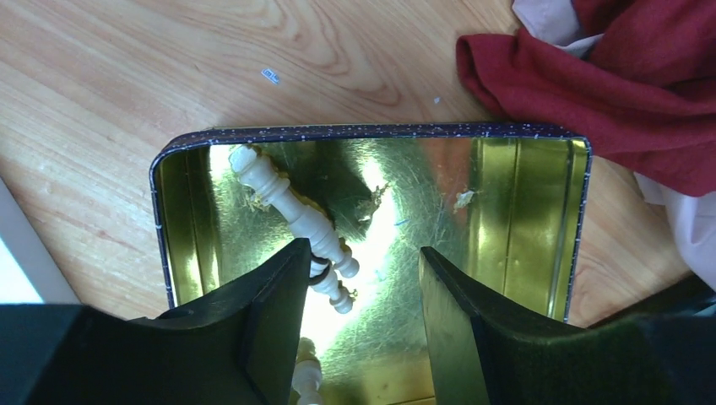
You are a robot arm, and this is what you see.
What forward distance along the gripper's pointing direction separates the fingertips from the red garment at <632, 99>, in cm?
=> 4.9cm ahead.
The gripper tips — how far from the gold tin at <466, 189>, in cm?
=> Approximately 8.0cm.
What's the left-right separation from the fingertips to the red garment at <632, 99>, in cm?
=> 11.0cm right to line up with the red garment at <632, 99>.
